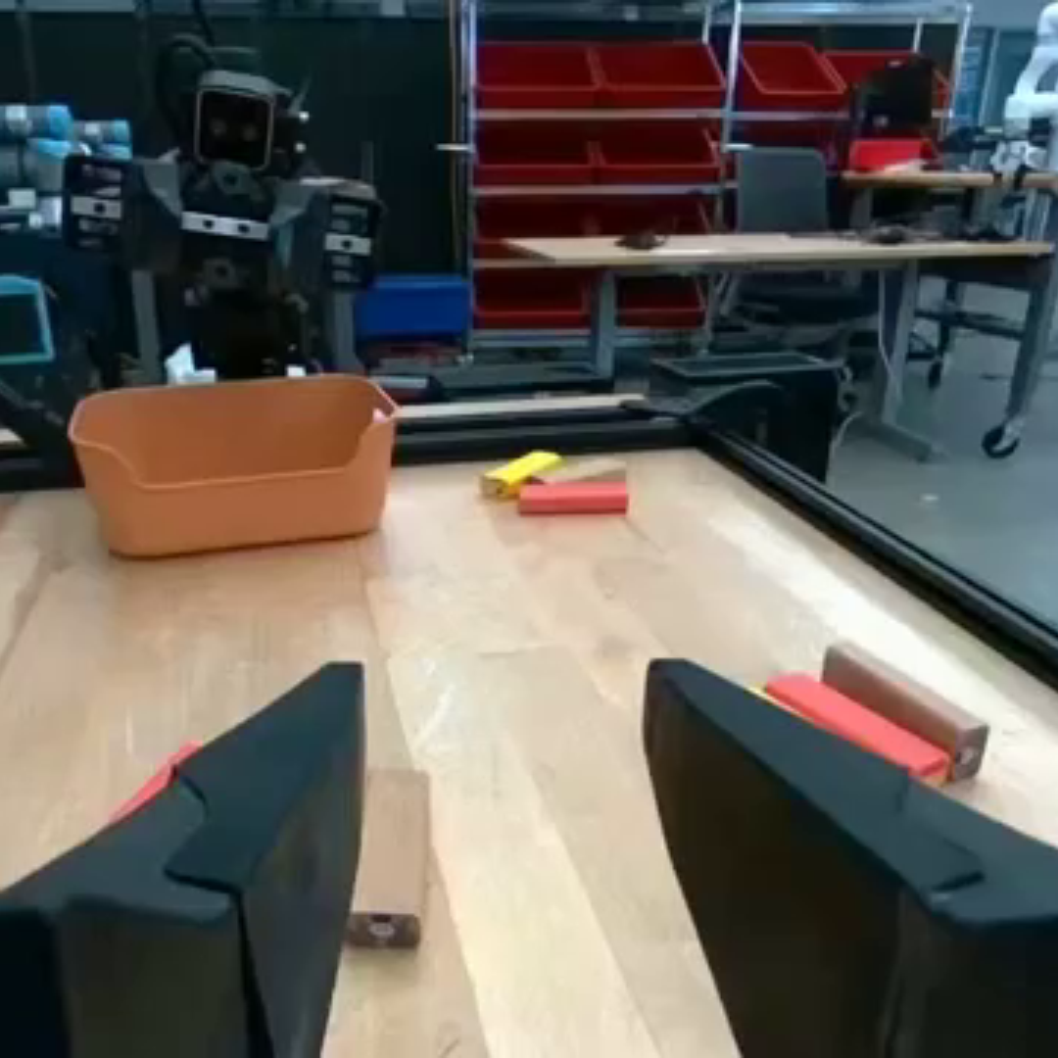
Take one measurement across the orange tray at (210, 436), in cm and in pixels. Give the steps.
Physical size: about 18.1 cm
Opposite edges: (83, 476), (388, 455)
Apparent size = sqrt((388 - 83)^2 + (476 - 455)^2) = 306 px
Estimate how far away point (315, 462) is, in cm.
70.2
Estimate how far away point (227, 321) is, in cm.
68.3
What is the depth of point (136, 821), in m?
0.067
